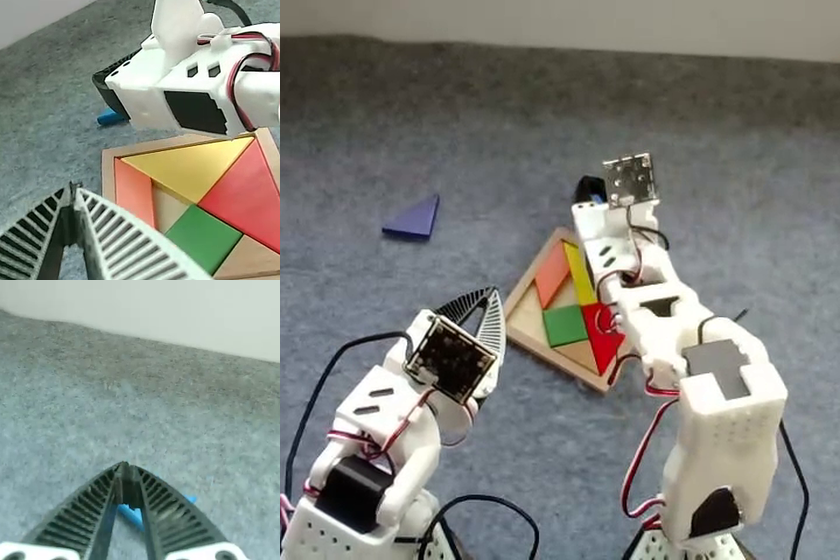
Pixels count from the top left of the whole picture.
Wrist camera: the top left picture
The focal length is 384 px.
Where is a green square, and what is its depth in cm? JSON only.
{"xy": [203, 236], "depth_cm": 22.7}
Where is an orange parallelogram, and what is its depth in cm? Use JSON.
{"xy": [133, 191], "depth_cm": 26.3}
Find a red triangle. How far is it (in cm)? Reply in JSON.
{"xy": [258, 204], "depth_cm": 23.2}
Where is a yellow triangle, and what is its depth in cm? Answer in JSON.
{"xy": [197, 170], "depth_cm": 26.1}
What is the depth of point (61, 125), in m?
0.345
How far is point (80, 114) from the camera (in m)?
0.348
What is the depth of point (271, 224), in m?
0.222
